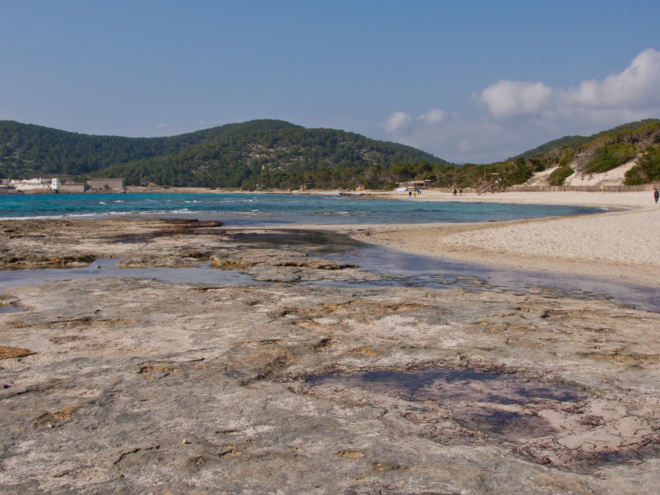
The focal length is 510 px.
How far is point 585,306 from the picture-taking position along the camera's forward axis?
800 cm

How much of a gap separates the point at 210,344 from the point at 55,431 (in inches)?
89.9

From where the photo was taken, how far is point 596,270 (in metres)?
12.0

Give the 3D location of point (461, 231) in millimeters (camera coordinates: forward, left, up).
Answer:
(21719, -5655, 677)

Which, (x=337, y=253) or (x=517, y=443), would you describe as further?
(x=337, y=253)

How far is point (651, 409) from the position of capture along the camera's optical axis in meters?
4.02

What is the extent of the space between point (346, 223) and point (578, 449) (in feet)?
86.2

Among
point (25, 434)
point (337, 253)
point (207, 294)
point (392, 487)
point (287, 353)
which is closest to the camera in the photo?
point (392, 487)

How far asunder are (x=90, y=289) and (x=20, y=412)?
5448mm

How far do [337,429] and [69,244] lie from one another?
16.6 metres

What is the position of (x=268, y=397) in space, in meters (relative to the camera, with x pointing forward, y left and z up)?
(4.18, 0.51, -1.24)

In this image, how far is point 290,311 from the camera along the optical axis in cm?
735

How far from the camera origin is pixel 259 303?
7.88 meters

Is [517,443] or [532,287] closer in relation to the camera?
[517,443]

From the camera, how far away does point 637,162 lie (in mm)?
68854

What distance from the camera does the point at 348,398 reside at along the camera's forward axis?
13.9ft

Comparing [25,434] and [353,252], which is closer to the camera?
[25,434]

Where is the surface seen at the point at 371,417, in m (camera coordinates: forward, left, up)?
(3.82, -0.31, -1.28)

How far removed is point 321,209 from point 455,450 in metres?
45.9

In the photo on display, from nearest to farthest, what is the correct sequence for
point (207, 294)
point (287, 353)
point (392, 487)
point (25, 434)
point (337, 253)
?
point (392, 487)
point (25, 434)
point (287, 353)
point (207, 294)
point (337, 253)

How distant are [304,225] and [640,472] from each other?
996 inches

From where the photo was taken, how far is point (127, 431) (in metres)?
3.50

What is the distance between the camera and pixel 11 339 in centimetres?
575
